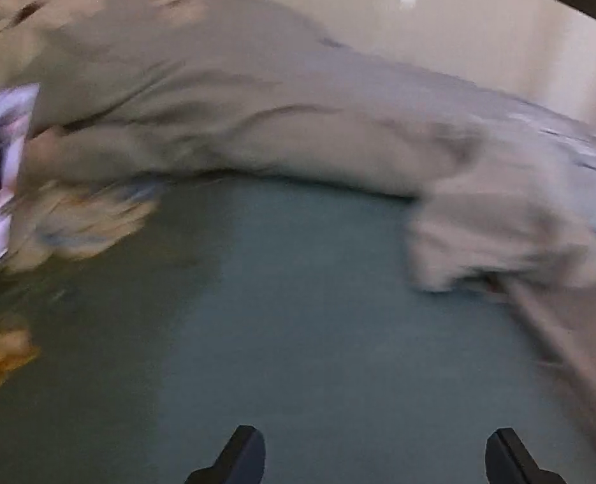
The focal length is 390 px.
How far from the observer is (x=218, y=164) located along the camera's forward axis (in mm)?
393

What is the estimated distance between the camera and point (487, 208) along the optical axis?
293 mm

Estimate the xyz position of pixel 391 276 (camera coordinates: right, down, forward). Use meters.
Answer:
(0.070, 0.025, 0.287)

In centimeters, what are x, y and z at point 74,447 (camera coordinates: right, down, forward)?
(-11.9, 9.4, 15.5)

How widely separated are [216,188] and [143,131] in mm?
108

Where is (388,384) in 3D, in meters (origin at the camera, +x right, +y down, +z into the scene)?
(0.049, 0.077, 0.199)

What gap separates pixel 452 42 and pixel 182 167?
1.496m

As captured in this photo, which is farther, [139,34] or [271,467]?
[139,34]

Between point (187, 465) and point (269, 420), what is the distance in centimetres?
4.7

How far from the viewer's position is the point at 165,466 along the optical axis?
15.3 centimetres

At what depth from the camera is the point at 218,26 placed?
72.8 centimetres

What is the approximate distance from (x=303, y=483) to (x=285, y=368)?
2.71 inches

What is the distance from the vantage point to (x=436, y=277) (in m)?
0.282

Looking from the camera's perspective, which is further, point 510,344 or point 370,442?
point 510,344

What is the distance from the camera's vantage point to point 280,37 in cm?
95.8

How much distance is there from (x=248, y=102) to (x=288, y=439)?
32.0 cm

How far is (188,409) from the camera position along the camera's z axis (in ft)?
0.593

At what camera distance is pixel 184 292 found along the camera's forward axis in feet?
0.849

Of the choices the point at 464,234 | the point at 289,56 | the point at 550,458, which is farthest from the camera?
the point at 289,56

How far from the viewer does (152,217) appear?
1.120ft

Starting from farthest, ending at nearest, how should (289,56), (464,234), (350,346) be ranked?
(289,56) → (464,234) → (350,346)

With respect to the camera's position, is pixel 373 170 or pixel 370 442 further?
pixel 373 170

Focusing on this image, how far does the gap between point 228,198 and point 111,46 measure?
25.2cm
